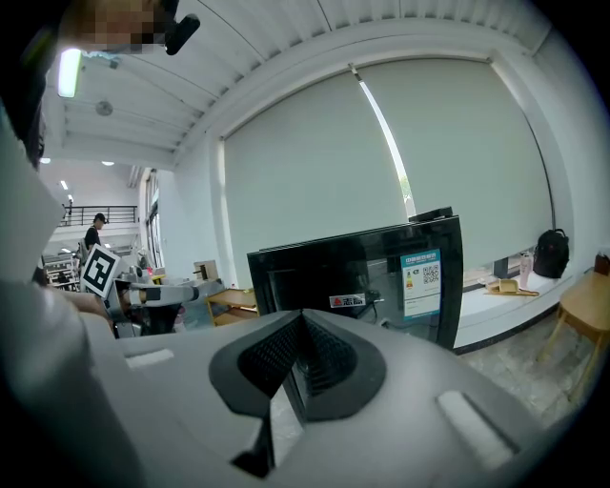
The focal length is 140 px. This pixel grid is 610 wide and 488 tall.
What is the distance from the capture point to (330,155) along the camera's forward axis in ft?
3.280

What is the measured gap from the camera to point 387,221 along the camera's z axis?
2.957 feet

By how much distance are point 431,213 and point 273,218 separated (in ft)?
3.870

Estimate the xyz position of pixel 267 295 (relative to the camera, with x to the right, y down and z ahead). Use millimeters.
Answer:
(-71, 107, 264)

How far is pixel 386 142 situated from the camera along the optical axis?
0.822m

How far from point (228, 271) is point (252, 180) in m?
0.962

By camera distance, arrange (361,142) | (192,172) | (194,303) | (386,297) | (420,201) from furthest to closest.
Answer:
(192,172)
(194,303)
(361,142)
(420,201)
(386,297)

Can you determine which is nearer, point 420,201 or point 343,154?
point 420,201

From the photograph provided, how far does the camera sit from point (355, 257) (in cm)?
20.7

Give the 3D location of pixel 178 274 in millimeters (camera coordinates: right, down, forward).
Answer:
(-2094, 556, 1931)

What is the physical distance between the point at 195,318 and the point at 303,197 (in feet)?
4.579

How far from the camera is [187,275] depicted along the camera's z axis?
5.800 ft

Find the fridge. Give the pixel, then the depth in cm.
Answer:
[381,275], 19.6 cm

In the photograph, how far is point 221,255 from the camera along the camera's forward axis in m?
1.369

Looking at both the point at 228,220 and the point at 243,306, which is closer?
the point at 243,306

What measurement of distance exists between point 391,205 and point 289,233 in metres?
0.805

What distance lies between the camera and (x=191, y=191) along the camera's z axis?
152.8 centimetres

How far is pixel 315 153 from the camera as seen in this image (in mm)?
1040
